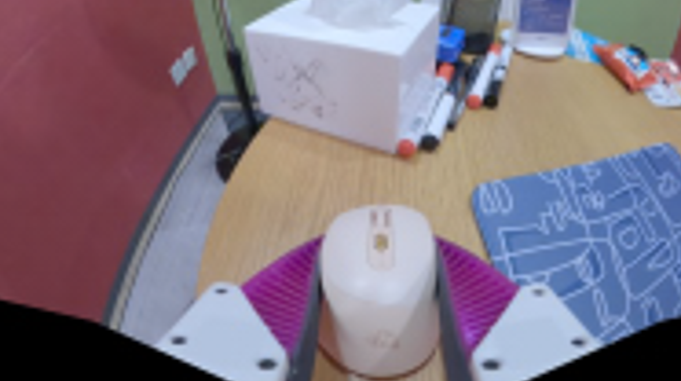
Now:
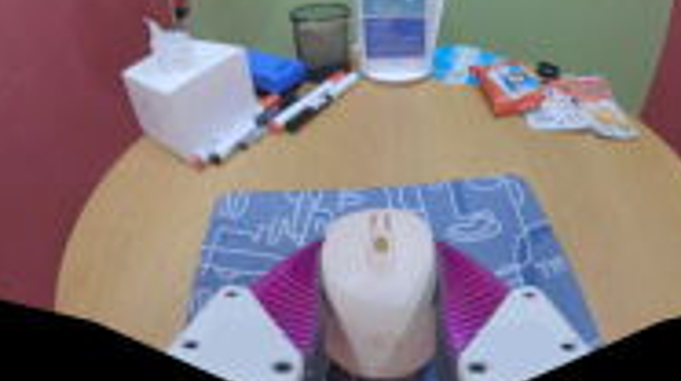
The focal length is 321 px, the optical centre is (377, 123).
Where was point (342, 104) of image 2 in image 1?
[514, 77]
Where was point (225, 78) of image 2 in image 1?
[430, 41]
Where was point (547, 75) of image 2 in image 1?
[639, 57]
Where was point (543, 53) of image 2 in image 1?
hidden
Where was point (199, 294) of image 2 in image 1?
hidden
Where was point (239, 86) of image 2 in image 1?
[434, 52]
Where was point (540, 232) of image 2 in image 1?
out of view
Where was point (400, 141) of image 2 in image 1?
[586, 114]
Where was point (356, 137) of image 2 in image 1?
[552, 111]
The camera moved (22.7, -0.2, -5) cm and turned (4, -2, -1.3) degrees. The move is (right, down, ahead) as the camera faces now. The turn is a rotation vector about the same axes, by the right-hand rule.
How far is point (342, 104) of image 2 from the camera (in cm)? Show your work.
Same point in image 1: (514, 77)
Lens distortion: too large to triangulate
Depth ≈ 41.7 cm
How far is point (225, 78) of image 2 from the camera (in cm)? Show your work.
Same point in image 1: (430, 41)
Lens distortion: too large to triangulate
Depth ≈ 32.7 cm
